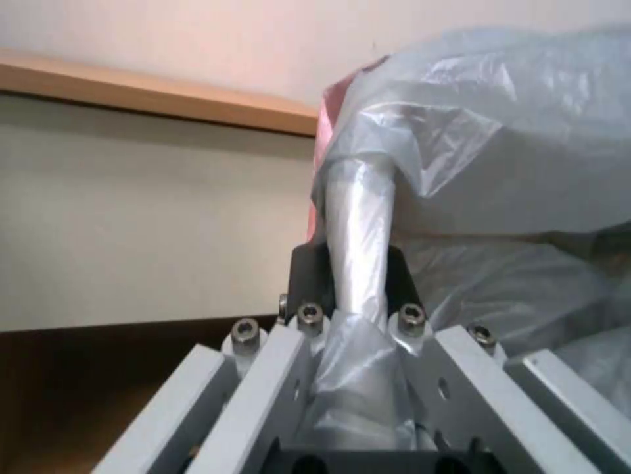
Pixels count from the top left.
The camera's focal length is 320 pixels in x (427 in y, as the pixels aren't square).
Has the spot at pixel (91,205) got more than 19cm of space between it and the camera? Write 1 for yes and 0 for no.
1
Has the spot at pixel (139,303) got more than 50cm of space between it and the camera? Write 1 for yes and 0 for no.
0
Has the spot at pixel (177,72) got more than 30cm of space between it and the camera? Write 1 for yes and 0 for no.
1
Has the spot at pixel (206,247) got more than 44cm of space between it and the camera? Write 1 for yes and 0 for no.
0
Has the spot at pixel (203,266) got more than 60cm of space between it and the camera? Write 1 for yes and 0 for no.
0
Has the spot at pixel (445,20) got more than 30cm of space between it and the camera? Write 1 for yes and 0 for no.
1
